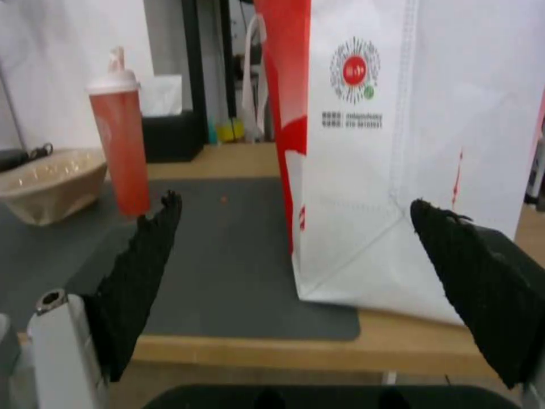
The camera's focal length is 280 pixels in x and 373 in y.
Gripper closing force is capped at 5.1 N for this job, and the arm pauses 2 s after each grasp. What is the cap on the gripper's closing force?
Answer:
5.1 N
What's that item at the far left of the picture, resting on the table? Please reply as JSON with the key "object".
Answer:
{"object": "beige bowl"}
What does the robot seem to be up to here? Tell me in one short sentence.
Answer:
It seems to be reaching toward a table to handle the items on it, perhaps the large bag.
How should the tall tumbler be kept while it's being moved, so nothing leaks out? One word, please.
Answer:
Upright
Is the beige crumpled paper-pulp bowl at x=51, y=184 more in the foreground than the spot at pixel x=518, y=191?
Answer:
No.
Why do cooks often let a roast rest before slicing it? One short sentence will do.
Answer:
Resting helps the meat hold on to its juices when it is cut.
